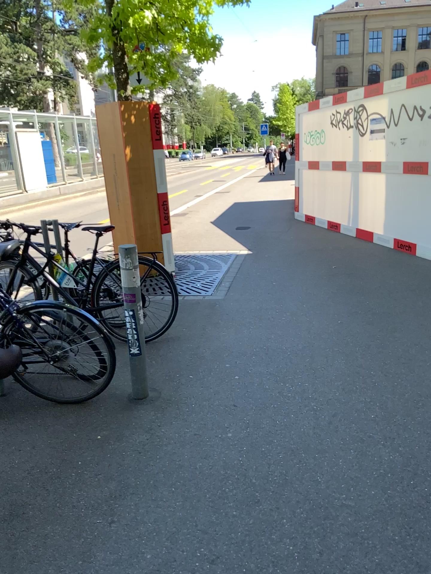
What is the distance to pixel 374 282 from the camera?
4.92 m

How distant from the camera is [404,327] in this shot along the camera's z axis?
3.74 meters

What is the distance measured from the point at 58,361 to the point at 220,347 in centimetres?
119

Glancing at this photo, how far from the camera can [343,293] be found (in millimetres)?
4621

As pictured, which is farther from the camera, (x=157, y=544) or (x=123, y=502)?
(x=123, y=502)

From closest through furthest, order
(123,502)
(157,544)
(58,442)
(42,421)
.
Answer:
(157,544) < (123,502) < (58,442) < (42,421)

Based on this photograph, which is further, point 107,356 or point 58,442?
point 107,356

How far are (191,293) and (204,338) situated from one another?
1.26 metres

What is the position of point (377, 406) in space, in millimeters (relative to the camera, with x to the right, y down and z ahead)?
(891, 669, 2654)

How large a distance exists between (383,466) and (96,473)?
1332mm

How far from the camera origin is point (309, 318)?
405 centimetres

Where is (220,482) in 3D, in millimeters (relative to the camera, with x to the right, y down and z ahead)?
(16, 883, 2146)

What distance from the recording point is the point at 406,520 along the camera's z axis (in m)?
1.87

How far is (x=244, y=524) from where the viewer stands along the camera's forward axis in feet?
6.22

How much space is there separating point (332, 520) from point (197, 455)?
2.38ft

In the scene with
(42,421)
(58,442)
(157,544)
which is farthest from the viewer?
(42,421)

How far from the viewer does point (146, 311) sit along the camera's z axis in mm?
4441

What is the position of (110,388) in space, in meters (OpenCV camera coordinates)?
(-0.69, 0.66, 3.10)

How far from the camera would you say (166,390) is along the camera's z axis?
9.90 ft

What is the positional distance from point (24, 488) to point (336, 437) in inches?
59.4

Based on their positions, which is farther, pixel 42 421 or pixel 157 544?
pixel 42 421

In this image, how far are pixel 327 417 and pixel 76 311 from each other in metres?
1.52

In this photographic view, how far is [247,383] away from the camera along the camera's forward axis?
3.03 metres
